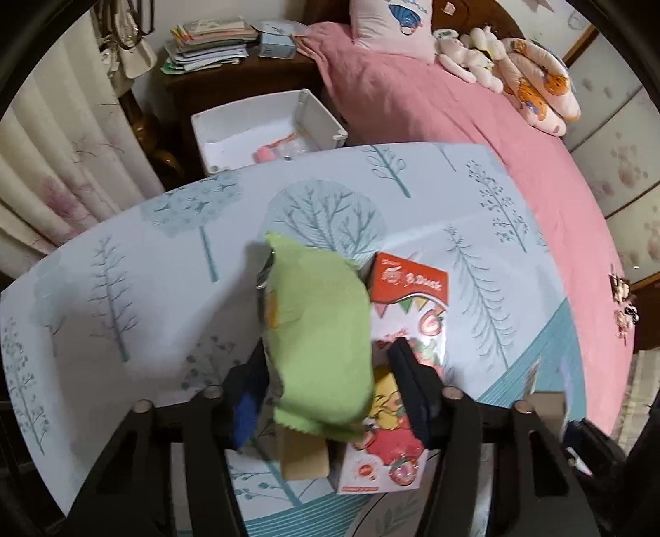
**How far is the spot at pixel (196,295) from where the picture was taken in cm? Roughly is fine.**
14

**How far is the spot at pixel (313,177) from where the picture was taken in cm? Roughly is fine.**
19

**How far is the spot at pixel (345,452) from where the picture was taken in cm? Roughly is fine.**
10

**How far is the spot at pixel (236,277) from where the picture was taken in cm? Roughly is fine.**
15

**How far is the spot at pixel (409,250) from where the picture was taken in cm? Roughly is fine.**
19

